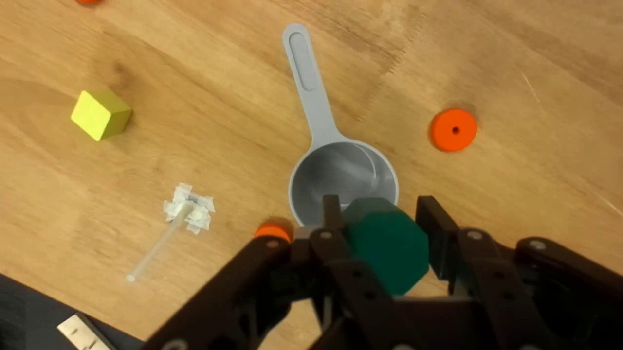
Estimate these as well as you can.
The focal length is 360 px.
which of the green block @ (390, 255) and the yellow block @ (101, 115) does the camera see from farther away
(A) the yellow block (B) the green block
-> (A) the yellow block
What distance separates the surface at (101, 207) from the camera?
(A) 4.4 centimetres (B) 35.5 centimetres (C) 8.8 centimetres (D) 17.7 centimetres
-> (B) 35.5 centimetres
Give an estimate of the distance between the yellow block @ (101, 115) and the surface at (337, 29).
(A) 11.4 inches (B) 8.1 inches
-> (B) 8.1 inches
